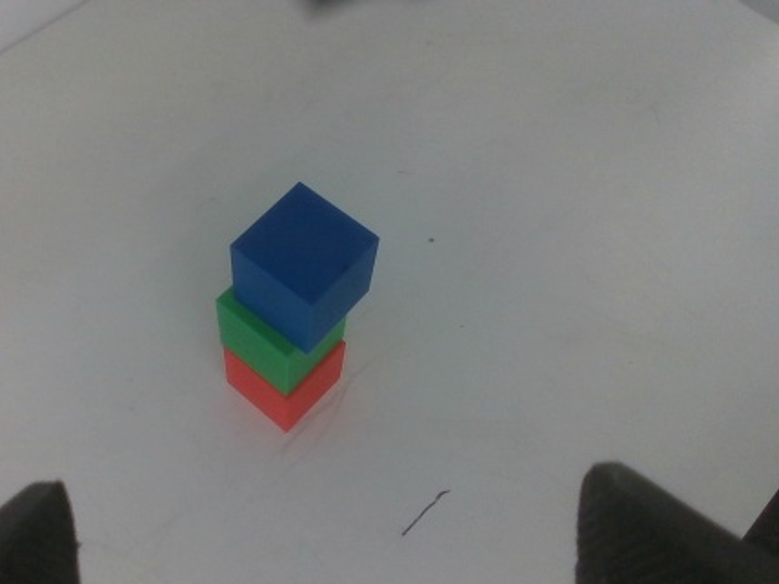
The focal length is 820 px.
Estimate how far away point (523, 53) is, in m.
0.667
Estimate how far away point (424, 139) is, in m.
0.626
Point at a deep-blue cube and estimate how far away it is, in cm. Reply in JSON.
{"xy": [303, 253], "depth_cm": 38.2}
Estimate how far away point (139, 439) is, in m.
0.503
